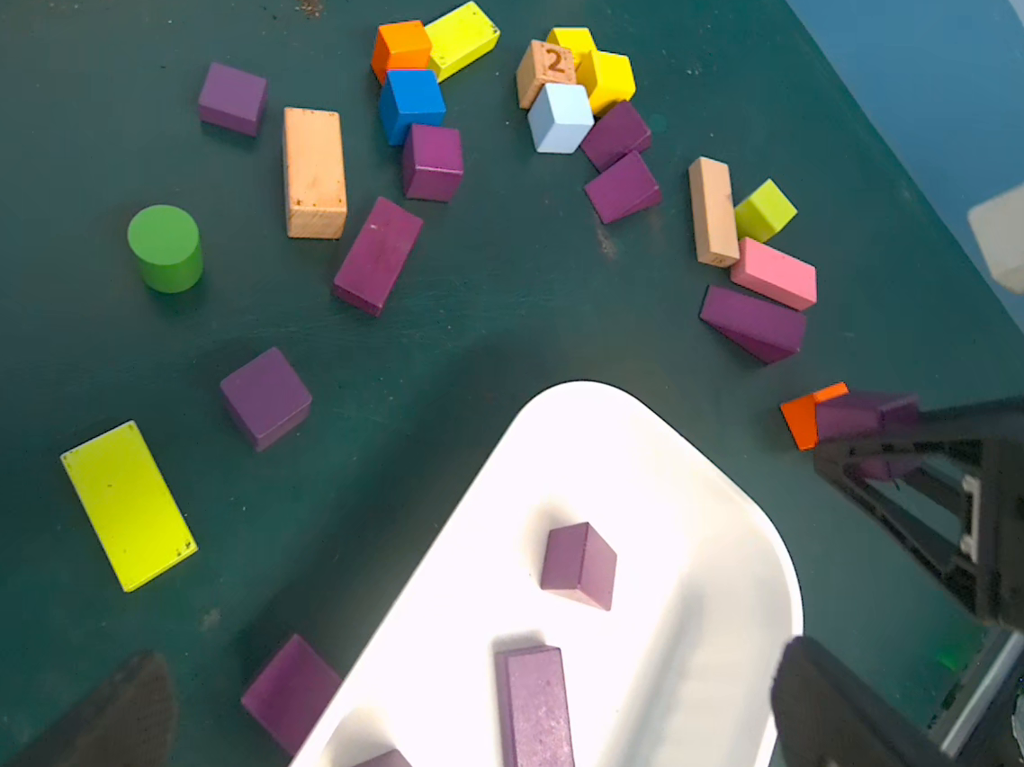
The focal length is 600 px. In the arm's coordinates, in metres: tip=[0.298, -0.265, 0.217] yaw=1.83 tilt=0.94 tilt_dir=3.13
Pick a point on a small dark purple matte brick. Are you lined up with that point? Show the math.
Small dark purple matte brick: at (581, 561)
Where the gripper would land if lowered straight down: (318, 620)
Offset right in the image ≈ 0.117 m
Offset up in the image ≈ 0.023 m
Image right, in the arm's axes = (cos(yaw), sin(yaw)) = (cos(1.83), sin(1.83)) = (-0.256, 0.967)
Image up, in the arm's axes = (-sin(yaw), cos(yaw)) = (-0.967, -0.256)
Move = offset right · image right + offset up · image up = 0.117 · (-0.256, 0.967) + 0.023 · (-0.967, -0.256) = (-0.052, 0.107) m
New position = tip + move = (0.298, -0.265) + (-0.052, 0.107) = (0.246, -0.158) m
Distance to move = √((-0.052)² + 0.107²) = 0.119 m
Lined up (within 0.02 m)? 0.119 ≥ 0.02, so no
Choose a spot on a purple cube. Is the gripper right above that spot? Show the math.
Purple cube: at (269, 399)
Where the gripper would land if lowered straight down: (318, 620)
Offset right in the image ≈ -0.033 m
Offset up in the image ≈ 0.082 m
Image right, in the arm's axes = (cos(yaw), sin(yaw)) = (cos(1.83), sin(1.83)) = (-0.256, 0.967)
Image up, in the arm's axes = (-sin(yaw), cos(yaw)) = (-0.967, -0.256)
Move = offset right · image right + offset up · image up = -0.033 · (-0.256, 0.967) + 0.082 · (-0.967, -0.256) = (-0.071, -0.053) m
New position = tip + move = (0.298, -0.265) + (-0.071, -0.053) = (0.227, -0.318) m
Distance to move = √((-0.071)² + (-0.053)²) = 0.089 m
Lined up (within 0.02 m)? 0.089 ≥ 0.02, so no
